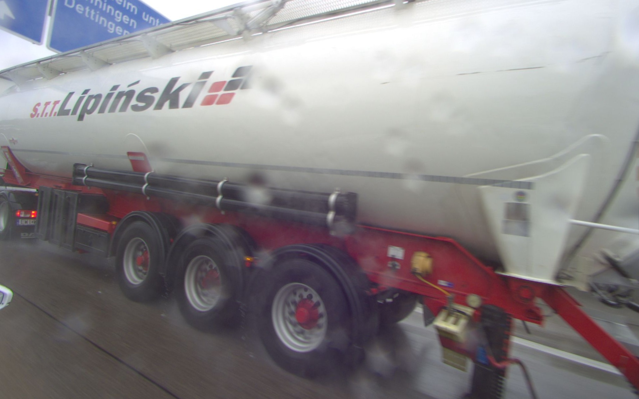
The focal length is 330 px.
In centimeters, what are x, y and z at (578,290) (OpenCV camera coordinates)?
(171, 52, 218)

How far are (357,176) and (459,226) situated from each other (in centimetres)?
91

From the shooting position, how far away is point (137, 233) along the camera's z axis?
14.1ft

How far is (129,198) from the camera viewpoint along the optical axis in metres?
5.31

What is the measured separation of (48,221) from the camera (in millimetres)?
5633

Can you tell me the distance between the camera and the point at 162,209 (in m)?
4.78

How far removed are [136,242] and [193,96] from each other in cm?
247

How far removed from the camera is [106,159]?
5.07 m

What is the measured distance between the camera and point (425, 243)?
9.06 ft

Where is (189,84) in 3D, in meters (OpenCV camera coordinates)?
(-1.60, -1.45, 3.99)

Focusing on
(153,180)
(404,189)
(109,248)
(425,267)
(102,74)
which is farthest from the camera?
(102,74)

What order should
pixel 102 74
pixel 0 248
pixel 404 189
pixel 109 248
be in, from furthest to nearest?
pixel 0 248 > pixel 102 74 > pixel 109 248 > pixel 404 189

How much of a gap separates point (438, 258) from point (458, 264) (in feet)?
0.51

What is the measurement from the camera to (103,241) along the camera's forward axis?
184 inches

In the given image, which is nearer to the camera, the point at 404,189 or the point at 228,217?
the point at 404,189

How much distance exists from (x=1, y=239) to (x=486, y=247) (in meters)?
7.79

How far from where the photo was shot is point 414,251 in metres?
2.73

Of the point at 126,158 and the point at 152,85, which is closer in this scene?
the point at 152,85

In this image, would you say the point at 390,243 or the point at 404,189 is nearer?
the point at 404,189

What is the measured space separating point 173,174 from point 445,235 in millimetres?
3389

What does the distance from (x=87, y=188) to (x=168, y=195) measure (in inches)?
114

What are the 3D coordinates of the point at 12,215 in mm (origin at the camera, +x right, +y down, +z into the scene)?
(-5600, 129, 5967)

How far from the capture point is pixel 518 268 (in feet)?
7.95
